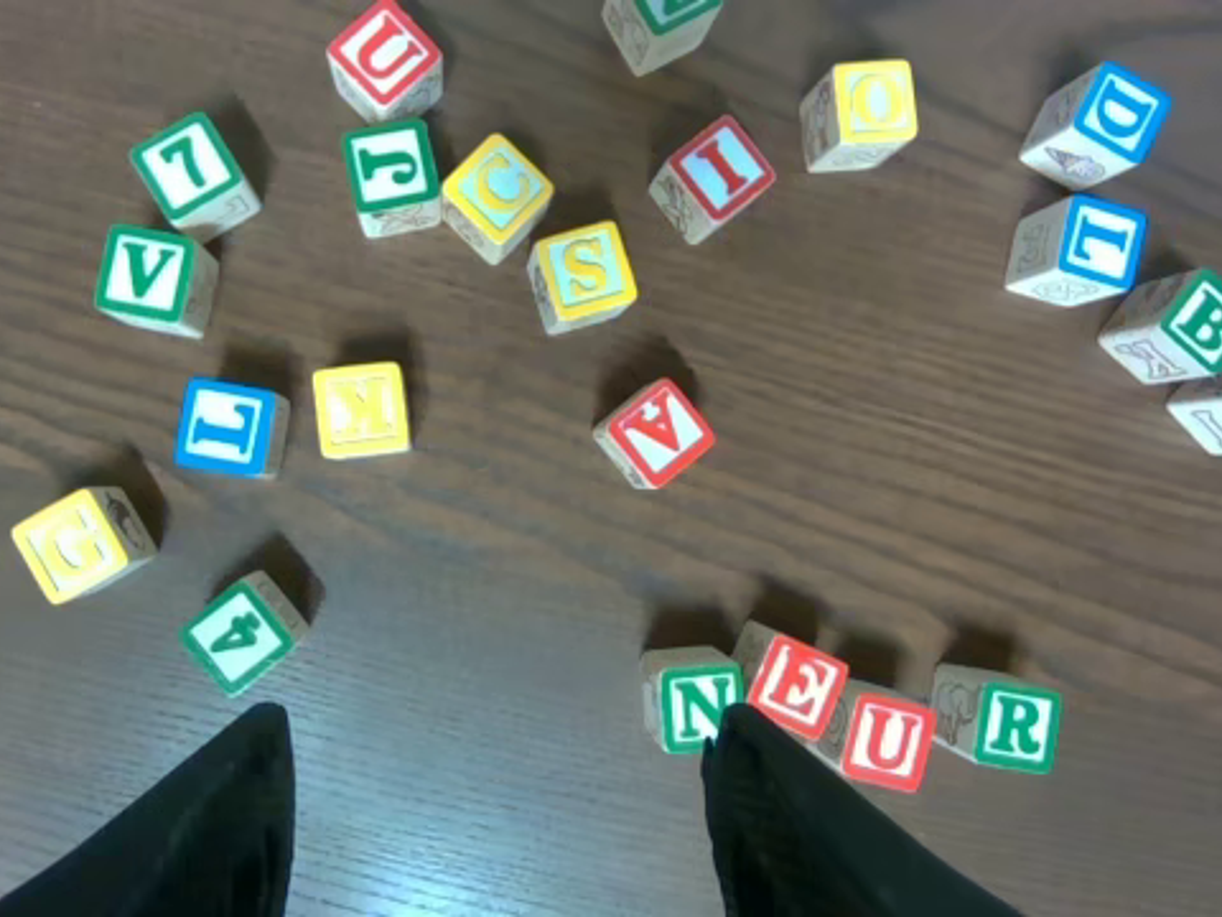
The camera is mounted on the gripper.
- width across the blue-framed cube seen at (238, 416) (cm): 3
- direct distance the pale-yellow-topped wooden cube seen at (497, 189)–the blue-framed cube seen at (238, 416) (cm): 12
